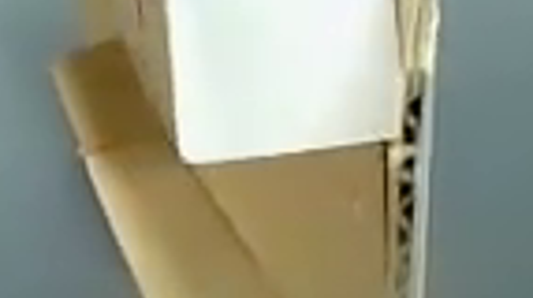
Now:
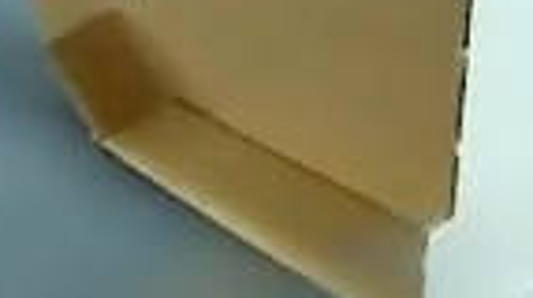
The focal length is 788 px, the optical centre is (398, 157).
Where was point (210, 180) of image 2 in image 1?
[143, 210]
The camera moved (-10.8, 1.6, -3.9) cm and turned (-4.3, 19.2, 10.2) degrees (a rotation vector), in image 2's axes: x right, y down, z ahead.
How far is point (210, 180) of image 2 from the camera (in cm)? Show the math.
In image 1: (143, 210)
Lens distortion: too large to triangulate
Depth by eye ≈ 26.7 cm
